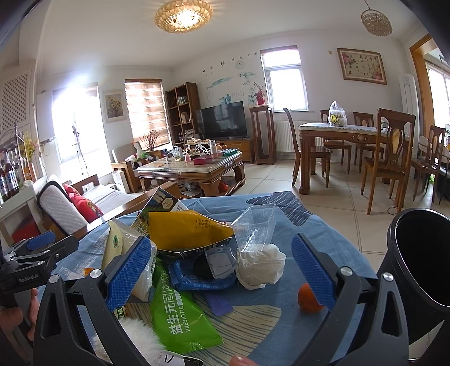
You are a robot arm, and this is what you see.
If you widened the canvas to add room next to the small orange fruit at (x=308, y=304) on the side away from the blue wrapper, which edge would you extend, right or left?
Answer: right
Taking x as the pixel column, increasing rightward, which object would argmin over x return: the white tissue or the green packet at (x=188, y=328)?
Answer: the green packet
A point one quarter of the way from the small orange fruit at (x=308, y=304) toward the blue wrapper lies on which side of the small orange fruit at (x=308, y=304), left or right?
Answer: left
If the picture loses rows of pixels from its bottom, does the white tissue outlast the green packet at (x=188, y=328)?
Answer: yes
